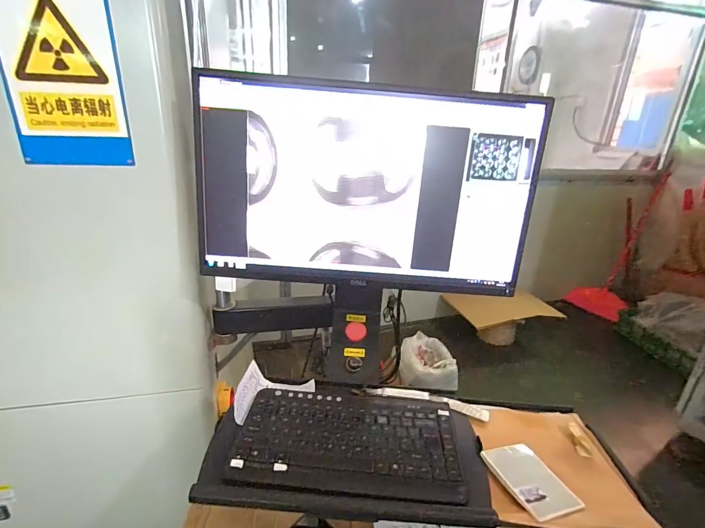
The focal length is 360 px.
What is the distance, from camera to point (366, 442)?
1.665 ft

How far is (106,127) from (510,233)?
26.73 inches

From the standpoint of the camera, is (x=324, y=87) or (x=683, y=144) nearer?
(x=324, y=87)

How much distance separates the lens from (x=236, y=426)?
53.2 centimetres

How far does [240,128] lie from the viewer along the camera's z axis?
1.822 feet

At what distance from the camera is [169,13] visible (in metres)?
0.571

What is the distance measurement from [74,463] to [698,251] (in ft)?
9.445

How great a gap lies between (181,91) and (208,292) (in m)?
0.386

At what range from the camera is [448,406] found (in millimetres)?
590

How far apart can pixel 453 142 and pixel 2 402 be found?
99.6 centimetres

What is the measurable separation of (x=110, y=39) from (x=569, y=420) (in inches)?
36.93

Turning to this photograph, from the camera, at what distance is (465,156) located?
569mm

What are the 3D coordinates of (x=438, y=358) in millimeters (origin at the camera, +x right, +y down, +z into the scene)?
(435, 477, 1811)

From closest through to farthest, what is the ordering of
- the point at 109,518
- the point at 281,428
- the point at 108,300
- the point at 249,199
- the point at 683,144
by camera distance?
the point at 281,428, the point at 249,199, the point at 108,300, the point at 109,518, the point at 683,144

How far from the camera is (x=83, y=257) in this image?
0.652m

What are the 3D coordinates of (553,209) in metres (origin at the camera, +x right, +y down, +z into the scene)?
(1.226, -0.330, 2.189)

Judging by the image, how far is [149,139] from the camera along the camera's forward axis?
0.590 meters

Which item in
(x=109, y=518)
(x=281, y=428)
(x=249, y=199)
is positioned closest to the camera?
(x=281, y=428)

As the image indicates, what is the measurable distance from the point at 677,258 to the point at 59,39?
289.4 cm

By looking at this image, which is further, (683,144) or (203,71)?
(683,144)

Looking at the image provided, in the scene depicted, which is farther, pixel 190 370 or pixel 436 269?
pixel 190 370

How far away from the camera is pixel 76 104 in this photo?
0.555m

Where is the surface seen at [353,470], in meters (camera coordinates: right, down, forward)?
(0.001, 0.271, 0.471)
